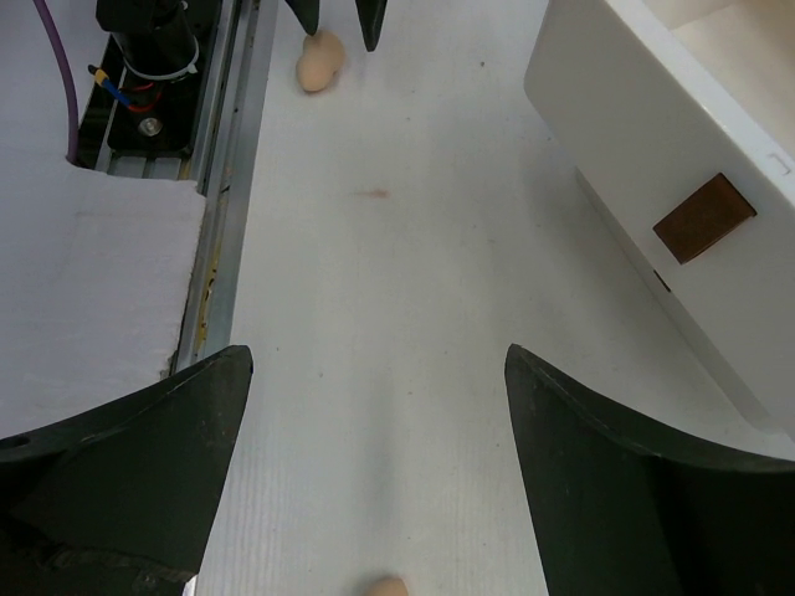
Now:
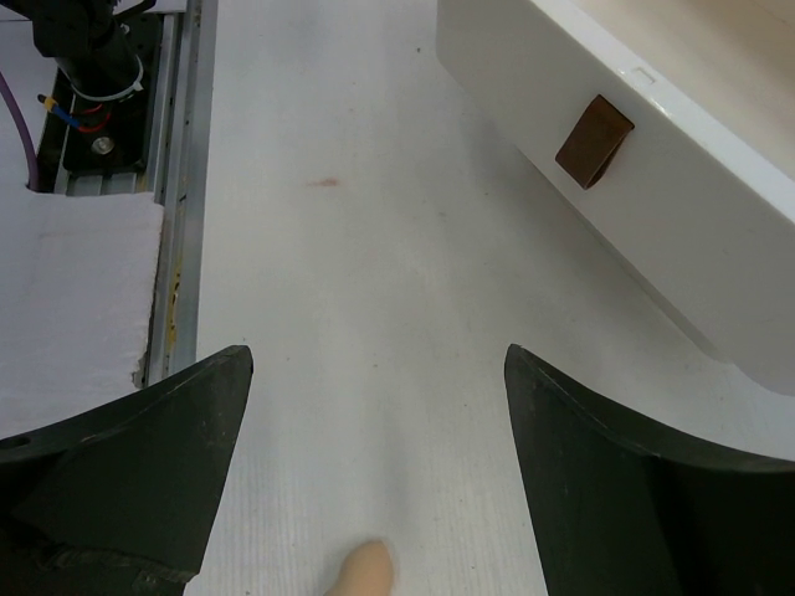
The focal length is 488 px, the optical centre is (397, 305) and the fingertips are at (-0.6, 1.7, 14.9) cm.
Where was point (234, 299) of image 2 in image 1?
[269, 304]
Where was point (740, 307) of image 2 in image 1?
out of view
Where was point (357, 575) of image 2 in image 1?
out of view
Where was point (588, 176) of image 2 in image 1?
[689, 253]
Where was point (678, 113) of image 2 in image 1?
out of view
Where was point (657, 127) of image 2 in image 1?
[784, 219]
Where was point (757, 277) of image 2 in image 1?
out of view
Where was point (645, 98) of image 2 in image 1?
[777, 188]
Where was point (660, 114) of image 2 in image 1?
[790, 207]
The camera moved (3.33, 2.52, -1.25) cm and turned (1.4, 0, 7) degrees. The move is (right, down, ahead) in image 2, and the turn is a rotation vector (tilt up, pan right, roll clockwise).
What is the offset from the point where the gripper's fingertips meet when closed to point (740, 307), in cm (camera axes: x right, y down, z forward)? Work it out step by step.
In image 1: out of view, so can't triangulate
Estimated depth ~ 19.6 cm
Right of the camera ~ 14.0 cm
Down from the camera ~ 0.1 cm
Offset = (right, down, depth) - fingertips = (14.0, 0.1, 19.6) - (-0.6, 1.7, 14.9) = (14.6, -1.6, 4.7) cm
Between the fingers? no
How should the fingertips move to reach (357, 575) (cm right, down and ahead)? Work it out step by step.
In image 1: out of view, so can't triangulate
Estimated depth ~ 28.7 cm
Right of the camera ~ -2.4 cm
Down from the camera ~ 16.1 cm
Offset = (right, down, depth) - fingertips = (-2.4, 16.1, 28.7) - (-0.6, 1.7, 14.9) = (-1.8, 14.4, 13.8) cm
Between the fingers? no
